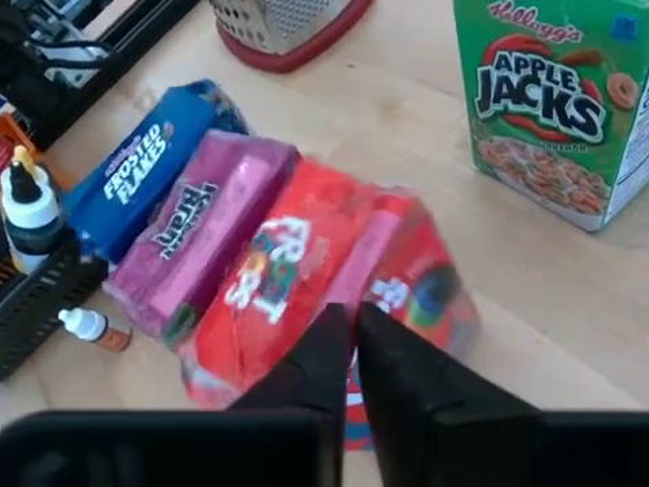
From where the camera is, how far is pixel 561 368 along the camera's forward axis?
0.190 meters

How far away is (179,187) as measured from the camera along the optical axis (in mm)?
152

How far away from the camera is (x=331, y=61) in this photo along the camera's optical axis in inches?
13.70

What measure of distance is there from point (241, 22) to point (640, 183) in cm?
30.1

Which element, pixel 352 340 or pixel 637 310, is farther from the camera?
pixel 637 310

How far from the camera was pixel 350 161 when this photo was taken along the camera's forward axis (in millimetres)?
291

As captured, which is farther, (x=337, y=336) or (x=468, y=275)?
(x=468, y=275)

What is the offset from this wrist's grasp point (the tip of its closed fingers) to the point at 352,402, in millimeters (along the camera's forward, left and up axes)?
(12, -2, -25)

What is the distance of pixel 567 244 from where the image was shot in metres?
0.215

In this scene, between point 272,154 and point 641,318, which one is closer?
point 272,154

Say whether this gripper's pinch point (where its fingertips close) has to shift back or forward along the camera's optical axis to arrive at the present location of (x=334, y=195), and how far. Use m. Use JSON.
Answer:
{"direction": "forward", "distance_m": 0.019}

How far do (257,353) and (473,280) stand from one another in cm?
14.4

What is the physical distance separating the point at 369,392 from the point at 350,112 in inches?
10.11

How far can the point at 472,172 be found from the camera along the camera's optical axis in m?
0.253

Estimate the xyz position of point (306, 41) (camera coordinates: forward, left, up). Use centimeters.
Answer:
(34.8, 1.5, 16.2)

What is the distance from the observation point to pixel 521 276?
21.5cm

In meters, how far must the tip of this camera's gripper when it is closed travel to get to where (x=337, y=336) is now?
0.026

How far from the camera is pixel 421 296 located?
13.6cm

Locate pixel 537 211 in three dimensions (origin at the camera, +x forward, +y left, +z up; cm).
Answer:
(22.8, -10.9, 1.6)

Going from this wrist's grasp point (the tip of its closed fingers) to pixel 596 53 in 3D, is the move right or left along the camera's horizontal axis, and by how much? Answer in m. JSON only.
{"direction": "right", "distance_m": 0.077}

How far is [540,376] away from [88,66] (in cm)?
49.8

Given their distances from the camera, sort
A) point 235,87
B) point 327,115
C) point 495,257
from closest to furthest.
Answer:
point 495,257, point 327,115, point 235,87

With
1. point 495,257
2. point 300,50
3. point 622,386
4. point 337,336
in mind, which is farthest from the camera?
point 300,50

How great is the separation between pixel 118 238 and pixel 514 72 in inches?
6.24

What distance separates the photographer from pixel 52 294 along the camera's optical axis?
297mm

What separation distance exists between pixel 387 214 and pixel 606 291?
0.446 ft

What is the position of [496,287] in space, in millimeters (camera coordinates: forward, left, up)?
(217, -84, -22)
